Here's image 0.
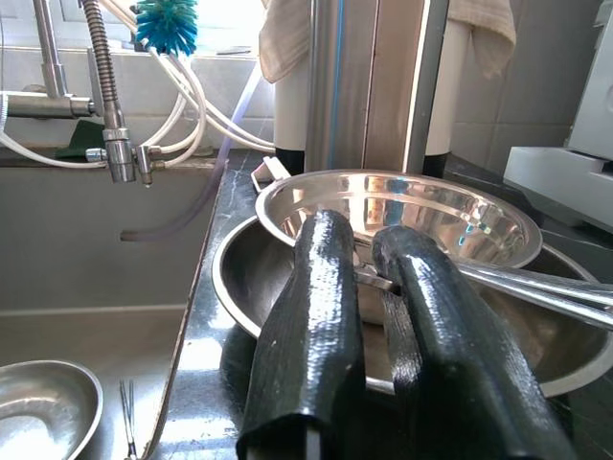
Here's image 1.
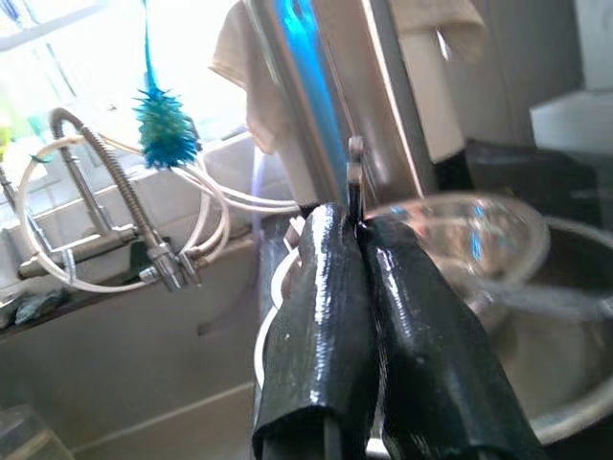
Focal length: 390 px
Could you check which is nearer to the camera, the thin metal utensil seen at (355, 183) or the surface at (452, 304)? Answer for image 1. Going with the surface at (452, 304).
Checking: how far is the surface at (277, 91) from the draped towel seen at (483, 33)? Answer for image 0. They're about 23 cm apart.
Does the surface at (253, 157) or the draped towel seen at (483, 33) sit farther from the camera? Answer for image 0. The surface at (253, 157) is further away.
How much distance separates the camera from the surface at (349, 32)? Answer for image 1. About 30 cm from the camera.
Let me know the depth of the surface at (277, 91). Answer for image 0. It's roughly 41 cm from the lens.
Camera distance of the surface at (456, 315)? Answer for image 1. It's 6 cm away.
